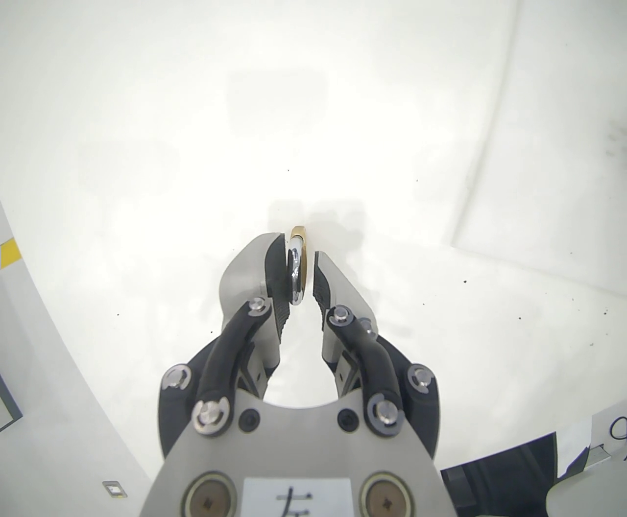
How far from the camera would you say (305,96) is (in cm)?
16.0

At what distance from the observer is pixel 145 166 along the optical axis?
17.6 centimetres

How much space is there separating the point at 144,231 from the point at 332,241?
5.97 inches

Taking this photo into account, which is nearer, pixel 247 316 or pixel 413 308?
pixel 247 316

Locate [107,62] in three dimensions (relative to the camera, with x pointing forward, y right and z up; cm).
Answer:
(16.3, -15.2, 15.0)

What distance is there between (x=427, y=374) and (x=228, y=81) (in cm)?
20.9

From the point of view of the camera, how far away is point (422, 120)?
0.515ft

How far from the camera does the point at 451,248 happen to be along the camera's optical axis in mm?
172

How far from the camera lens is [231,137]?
168 millimetres

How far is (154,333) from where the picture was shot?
0.204 m

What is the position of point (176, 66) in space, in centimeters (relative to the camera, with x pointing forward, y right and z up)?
(16.1, -9.3, 14.0)

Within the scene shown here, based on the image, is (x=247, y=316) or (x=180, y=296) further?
(x=180, y=296)

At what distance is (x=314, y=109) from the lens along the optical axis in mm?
161

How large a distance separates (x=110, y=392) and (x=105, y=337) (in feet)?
0.205

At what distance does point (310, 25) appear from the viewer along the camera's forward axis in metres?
0.151

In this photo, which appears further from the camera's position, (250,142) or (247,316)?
(250,142)

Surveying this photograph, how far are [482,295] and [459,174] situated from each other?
95 mm

